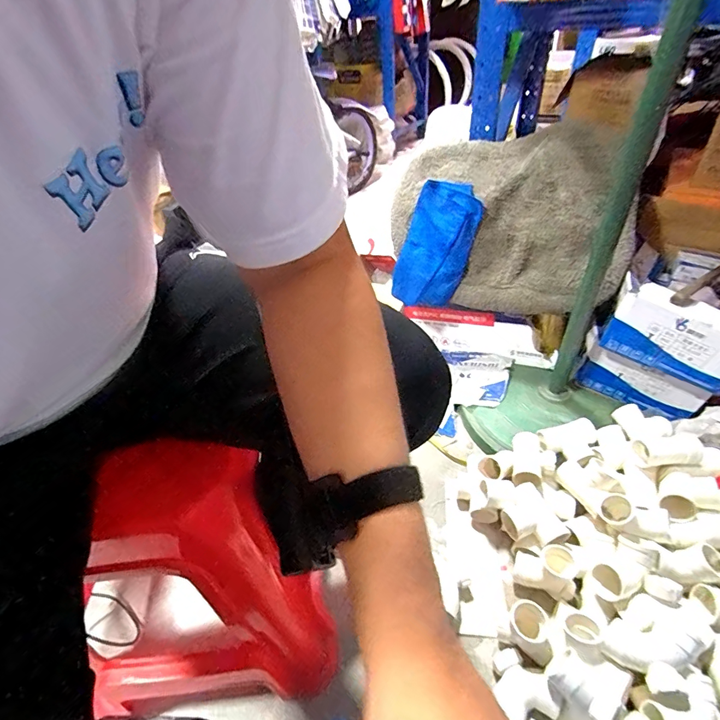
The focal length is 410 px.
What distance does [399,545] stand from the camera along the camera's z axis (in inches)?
8.36

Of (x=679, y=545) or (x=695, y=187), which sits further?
(x=695, y=187)

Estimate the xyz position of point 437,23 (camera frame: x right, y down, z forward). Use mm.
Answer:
(416, -1799, 2186)

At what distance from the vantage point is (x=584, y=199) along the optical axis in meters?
0.859

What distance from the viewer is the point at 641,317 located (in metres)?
0.812

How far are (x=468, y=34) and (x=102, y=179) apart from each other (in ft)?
8.513

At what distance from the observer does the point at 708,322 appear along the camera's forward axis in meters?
0.762

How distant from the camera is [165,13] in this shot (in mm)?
162

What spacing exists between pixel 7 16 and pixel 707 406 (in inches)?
43.69

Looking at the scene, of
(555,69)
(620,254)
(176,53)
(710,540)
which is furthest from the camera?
(555,69)

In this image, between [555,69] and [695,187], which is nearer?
[695,187]

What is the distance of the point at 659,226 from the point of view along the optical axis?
104.2 centimetres

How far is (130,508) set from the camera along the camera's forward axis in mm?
392

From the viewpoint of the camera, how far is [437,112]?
2.451 metres

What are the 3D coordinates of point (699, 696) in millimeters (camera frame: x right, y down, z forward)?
(439, 436, 530)

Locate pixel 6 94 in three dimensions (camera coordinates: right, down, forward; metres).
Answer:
(-0.129, -0.097, 0.149)

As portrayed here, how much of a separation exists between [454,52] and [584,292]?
2045 millimetres

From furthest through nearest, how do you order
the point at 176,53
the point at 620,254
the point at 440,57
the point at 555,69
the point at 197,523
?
the point at 440,57, the point at 555,69, the point at 620,254, the point at 197,523, the point at 176,53

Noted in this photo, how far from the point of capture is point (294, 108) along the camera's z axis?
210 mm

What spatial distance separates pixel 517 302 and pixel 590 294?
151 millimetres

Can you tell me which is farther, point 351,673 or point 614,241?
point 614,241

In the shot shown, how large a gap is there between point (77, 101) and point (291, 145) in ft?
0.310

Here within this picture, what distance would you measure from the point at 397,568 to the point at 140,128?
0.259 m
